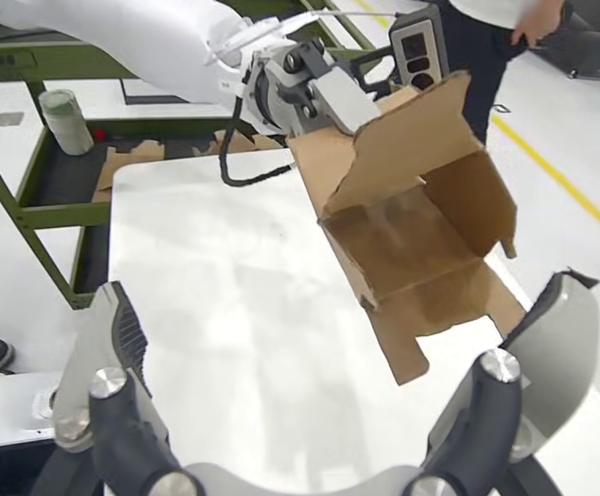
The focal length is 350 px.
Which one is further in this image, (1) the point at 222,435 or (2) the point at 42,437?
(2) the point at 42,437

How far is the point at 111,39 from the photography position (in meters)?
0.340

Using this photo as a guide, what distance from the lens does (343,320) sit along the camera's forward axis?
18.86 inches

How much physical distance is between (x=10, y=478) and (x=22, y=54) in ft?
2.248

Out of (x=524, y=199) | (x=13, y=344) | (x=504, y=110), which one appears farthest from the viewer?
(x=504, y=110)

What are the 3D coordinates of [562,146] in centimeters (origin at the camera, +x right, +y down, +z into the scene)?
(173.5, -67.4, 225.2)

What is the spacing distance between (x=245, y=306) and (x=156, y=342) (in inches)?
4.64

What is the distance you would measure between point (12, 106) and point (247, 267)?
1920mm

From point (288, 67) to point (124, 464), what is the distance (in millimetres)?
233

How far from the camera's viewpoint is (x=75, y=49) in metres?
0.523

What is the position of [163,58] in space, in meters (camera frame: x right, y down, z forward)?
(-0.130, -0.175, 0.336)

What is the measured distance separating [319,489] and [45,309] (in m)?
1.088

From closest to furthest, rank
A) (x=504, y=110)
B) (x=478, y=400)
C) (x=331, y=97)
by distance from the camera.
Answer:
(x=478, y=400) → (x=331, y=97) → (x=504, y=110)

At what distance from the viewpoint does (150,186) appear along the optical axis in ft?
2.019

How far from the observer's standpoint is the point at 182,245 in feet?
1.767

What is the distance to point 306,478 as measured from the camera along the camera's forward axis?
1.167 feet

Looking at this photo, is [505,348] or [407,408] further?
[407,408]

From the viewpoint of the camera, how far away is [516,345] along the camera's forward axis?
0.266ft

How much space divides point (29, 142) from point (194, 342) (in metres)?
1.637

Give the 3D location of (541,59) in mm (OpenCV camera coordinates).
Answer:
(2405, -1892, 3416)

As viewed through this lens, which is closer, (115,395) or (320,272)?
(115,395)

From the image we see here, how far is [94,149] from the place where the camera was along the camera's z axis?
0.908 meters

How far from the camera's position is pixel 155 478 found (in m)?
0.059
